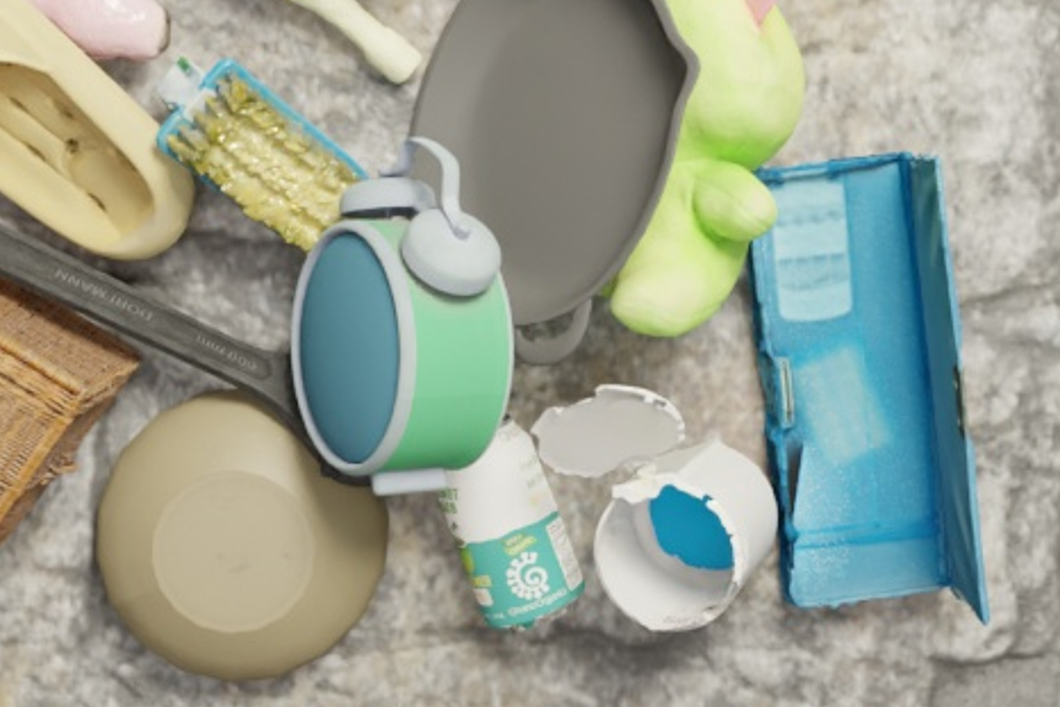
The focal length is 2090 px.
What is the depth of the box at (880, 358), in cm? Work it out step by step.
Opposite edges: (838, 161), (886, 597)
Real size across the view: about 21.9 cm
Size in pixels = sqrt((886 - 838)^2 + (597 - 161)^2) = 439 px
Distance from the camera = focal length * real size / size in pixels = 2090 * 21.9 / 439 = 104.3 cm
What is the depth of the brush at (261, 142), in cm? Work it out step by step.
Opposite edges: (165, 78), (338, 215)
Real size across the view: about 11.1 cm
Size in pixels = sqrt((338 - 165)^2 + (215 - 78)^2) = 221 px
Distance from the camera = focal length * real size / size in pixels = 2090 * 11.1 / 221 = 105.0 cm
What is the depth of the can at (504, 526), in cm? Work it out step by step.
Opposite edges: (498, 428), (564, 609)
Real size across the view: about 9.8 cm
Size in pixels = sqrt((564 - 498)^2 + (609 - 428)^2) = 193 px
Distance from the camera = focal length * real size / size in pixels = 2090 * 9.8 / 193 = 106.1 cm
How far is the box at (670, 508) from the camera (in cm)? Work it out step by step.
Opposite edges: (603, 385), (713, 621)
Real size across the view: about 12.7 cm
Size in pixels = sqrt((713 - 603)^2 + (621 - 385)^2) = 260 px
Distance from the camera = focal length * real size / size in pixels = 2090 * 12.7 / 260 = 102.1 cm
